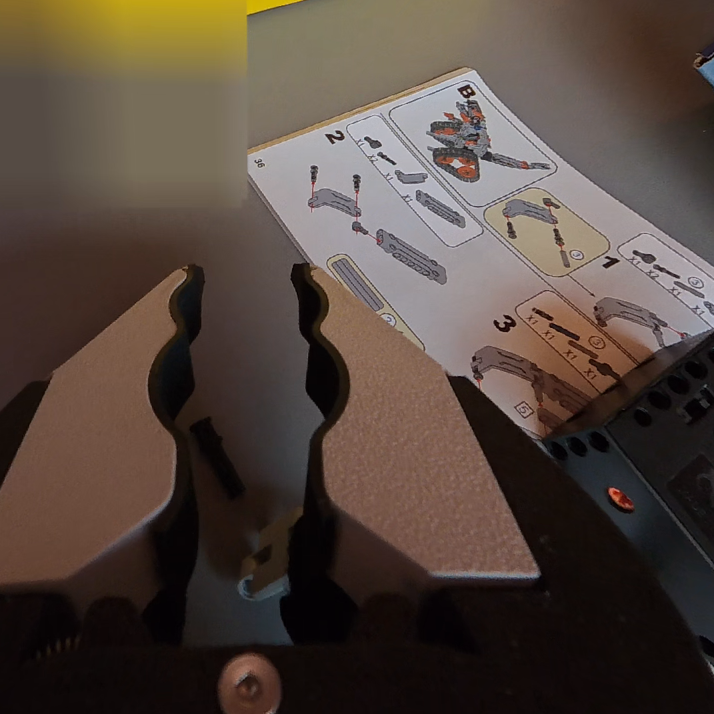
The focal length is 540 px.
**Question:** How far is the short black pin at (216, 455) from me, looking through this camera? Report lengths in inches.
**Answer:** I'd say 6.1 in.

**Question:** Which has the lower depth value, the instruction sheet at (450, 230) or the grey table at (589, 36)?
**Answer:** That would be the instruction sheet.

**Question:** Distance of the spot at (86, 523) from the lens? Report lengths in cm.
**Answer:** The spot at (86, 523) sits about 6.6 cm away.

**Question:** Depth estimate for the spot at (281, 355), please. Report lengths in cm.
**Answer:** It's 17.5 cm away.

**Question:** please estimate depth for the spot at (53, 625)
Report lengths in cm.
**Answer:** Looks like 5.9 cm.

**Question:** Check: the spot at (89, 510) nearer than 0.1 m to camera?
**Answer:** yes

